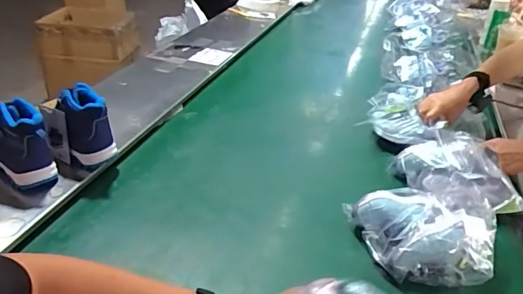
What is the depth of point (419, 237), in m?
0.686
